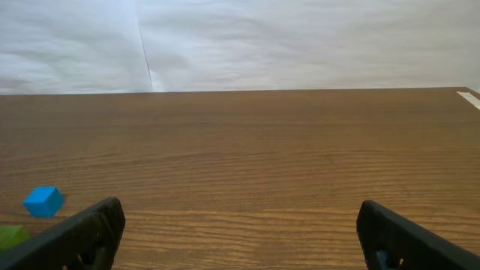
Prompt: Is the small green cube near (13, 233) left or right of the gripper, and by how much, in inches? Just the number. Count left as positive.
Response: 9.4

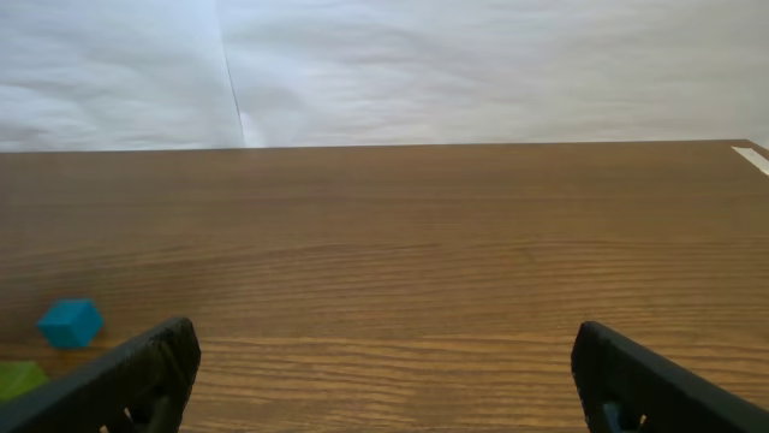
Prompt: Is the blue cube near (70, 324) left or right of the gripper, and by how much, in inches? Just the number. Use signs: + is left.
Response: 9.6

